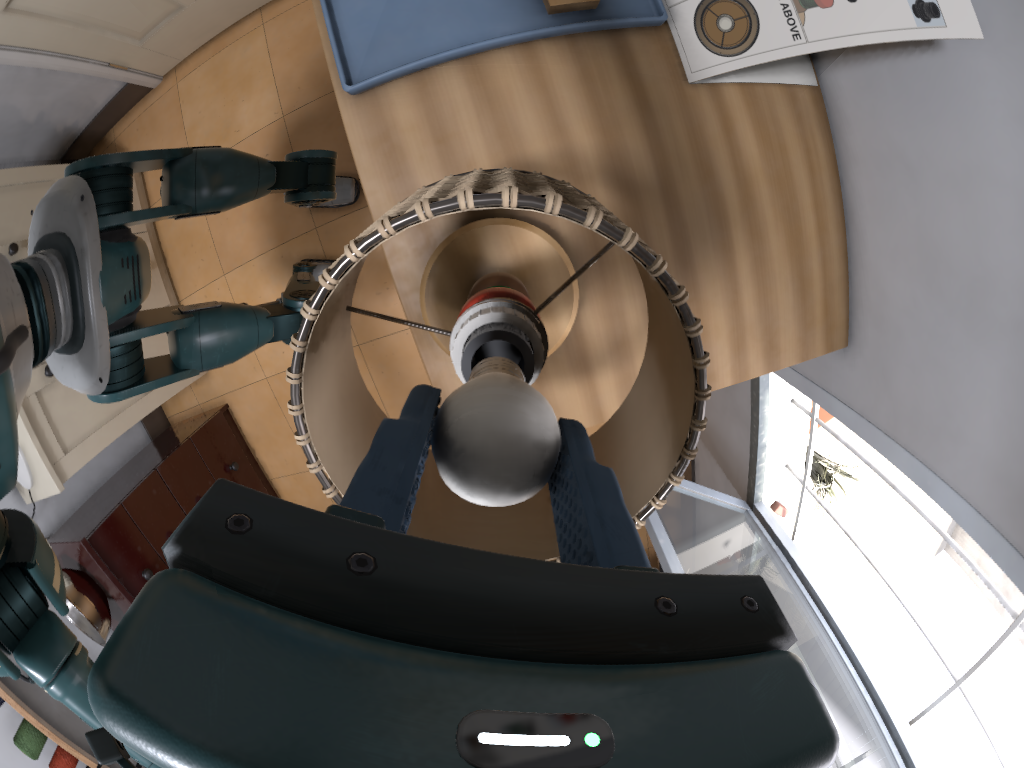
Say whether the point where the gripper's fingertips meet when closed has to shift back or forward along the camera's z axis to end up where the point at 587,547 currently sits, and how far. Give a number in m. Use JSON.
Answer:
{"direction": "back", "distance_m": 0.059}

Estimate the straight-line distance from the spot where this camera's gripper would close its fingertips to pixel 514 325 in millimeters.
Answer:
79

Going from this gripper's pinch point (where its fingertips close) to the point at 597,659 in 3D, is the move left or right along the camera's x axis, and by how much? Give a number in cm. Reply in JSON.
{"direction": "right", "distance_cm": 1.9}

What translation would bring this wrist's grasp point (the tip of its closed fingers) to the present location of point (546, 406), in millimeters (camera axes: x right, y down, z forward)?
(18, -8, -18)

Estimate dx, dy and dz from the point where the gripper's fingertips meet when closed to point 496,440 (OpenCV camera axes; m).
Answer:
(0.002, 0.001, -0.033)

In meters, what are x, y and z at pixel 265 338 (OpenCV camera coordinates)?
(-0.443, -0.082, 0.638)

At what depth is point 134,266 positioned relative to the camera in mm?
374

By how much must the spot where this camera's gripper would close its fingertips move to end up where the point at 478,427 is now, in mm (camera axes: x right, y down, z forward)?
(-4, -3, -31)

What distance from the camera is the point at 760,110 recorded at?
31.8cm

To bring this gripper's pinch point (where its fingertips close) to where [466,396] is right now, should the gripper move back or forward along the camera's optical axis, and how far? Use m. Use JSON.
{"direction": "back", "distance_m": 0.023}

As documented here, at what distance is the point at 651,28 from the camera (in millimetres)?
288

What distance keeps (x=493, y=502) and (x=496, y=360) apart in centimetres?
7.1

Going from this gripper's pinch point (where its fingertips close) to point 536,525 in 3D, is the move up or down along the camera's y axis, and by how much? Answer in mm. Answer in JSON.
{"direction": "down", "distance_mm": 61}

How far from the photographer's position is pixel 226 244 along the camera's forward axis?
1081 millimetres

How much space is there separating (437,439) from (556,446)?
3.9 cm

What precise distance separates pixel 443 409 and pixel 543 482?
41mm

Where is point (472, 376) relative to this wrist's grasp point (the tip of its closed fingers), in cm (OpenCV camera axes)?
(-1.1, -1.9, 2.4)

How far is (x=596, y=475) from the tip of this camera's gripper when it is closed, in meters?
0.05

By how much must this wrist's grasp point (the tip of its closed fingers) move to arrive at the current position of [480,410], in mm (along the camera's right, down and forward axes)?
(-3, -8, -29)

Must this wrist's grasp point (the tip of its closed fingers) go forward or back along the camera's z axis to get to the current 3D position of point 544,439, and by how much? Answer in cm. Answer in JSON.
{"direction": "back", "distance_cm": 2.6}
